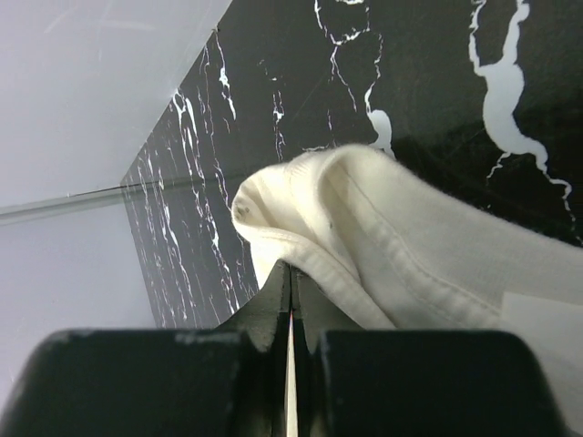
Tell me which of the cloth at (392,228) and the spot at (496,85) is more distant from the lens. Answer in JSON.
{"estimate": "cloth at (392,228)"}
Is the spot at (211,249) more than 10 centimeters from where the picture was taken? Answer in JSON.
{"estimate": true}
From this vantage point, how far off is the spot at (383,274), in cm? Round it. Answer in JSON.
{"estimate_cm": 10}
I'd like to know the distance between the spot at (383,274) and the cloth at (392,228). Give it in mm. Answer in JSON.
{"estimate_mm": 15}
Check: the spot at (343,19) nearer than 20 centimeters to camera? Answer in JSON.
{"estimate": true}
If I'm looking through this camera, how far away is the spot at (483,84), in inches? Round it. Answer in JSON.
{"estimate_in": 3}
